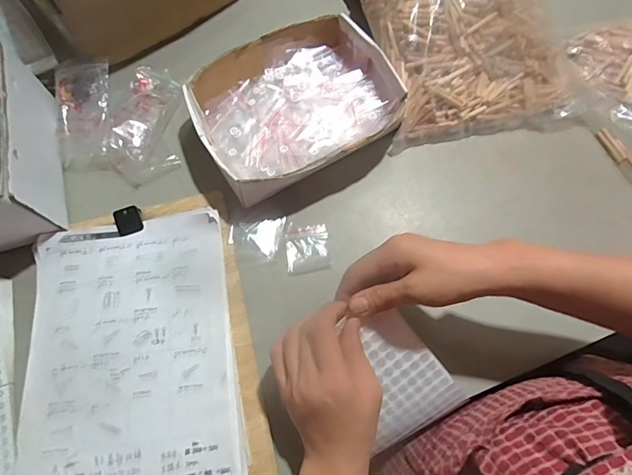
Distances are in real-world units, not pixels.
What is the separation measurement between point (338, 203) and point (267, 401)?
0.239 meters

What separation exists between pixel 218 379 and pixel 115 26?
0.460m

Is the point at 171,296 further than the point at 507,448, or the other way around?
the point at 171,296

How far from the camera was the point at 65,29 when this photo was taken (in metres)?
0.508

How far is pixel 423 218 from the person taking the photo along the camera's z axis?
505 millimetres

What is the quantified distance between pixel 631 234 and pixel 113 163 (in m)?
0.646

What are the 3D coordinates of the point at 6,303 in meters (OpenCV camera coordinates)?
(-0.341, 0.072, 0.448)

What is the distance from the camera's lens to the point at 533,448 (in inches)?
12.27

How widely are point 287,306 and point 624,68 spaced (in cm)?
56.9

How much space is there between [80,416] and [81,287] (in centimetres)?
13.4

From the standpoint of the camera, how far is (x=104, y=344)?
1.425 feet

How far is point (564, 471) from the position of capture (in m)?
0.294

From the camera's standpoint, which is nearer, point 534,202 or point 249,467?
point 249,467

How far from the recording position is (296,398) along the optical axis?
0.345 metres

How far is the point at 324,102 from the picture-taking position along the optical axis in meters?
0.520

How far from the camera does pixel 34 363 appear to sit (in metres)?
0.428

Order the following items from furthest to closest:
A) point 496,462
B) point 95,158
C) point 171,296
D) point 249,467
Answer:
point 95,158 → point 171,296 → point 249,467 → point 496,462

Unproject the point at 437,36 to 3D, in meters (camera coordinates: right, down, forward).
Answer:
(0.151, -0.251, 0.507)

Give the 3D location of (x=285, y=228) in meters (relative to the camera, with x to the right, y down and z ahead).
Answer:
(-0.037, -0.011, 0.490)

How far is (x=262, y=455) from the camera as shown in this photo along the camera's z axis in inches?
16.14

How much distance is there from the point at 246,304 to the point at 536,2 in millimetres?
538

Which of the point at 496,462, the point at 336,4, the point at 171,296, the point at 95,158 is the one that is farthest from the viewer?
the point at 336,4
